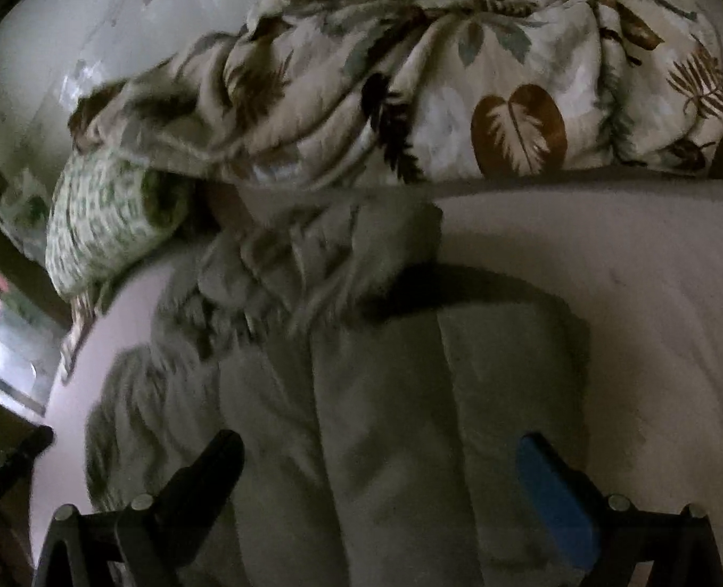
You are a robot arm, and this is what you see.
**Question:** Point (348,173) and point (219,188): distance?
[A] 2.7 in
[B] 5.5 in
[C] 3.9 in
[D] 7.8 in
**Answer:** D

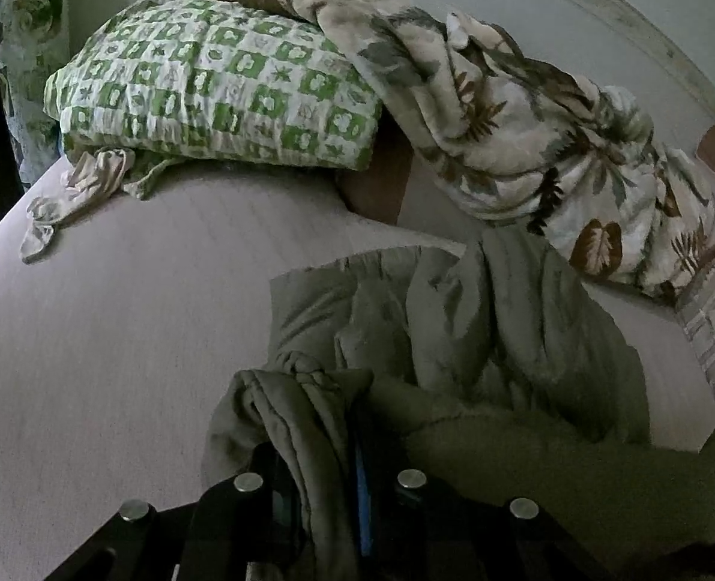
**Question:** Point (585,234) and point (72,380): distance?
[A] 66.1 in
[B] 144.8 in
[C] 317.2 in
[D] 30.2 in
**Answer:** D

